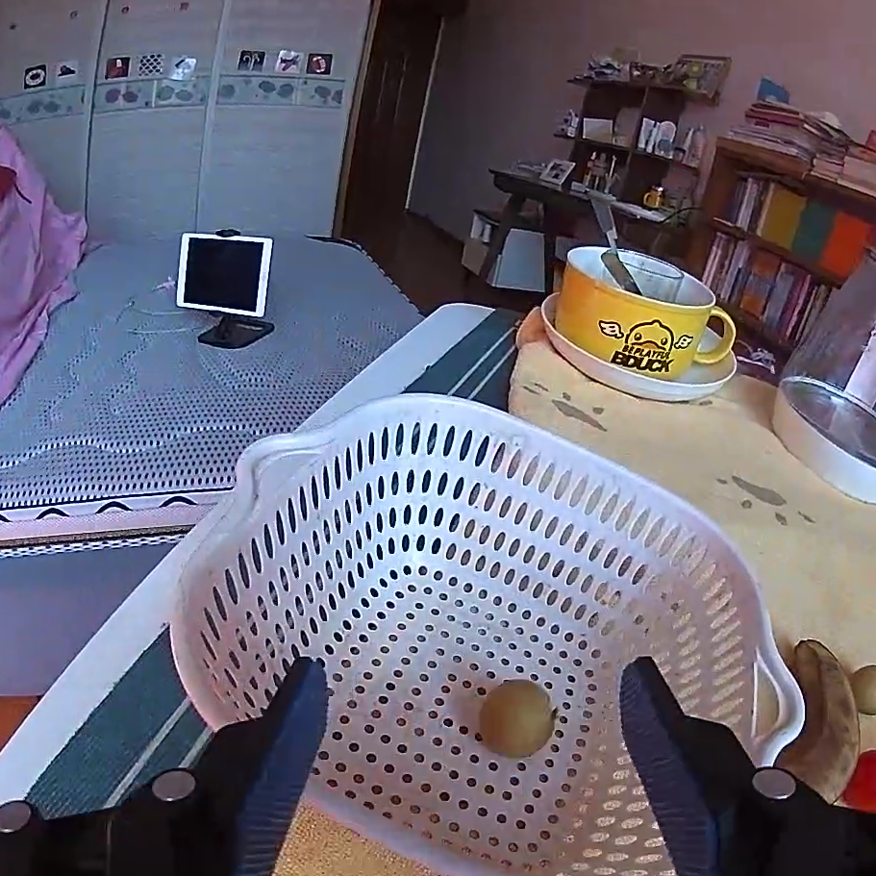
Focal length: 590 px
Input: Is the sign of range_to(the kiwi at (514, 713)) minus range_to(the yellow duck mug) negative or positive?
Output: negative
Input: If an object sitting exactly at the photo's centre swapped places with the yellow duck mug, which way would that object move, left or right?
Output: right
Input: Suppose this picture is shown in a mirrored, selfie-style preview. Does the yellow duck mug appear on the right or left side of the kiwi?
Output: left
Input: Suppose the yellow duck mug and the kiwi traded spots. Would the yellow duck mug then be farther from the camera than the kiwi?
Output: no
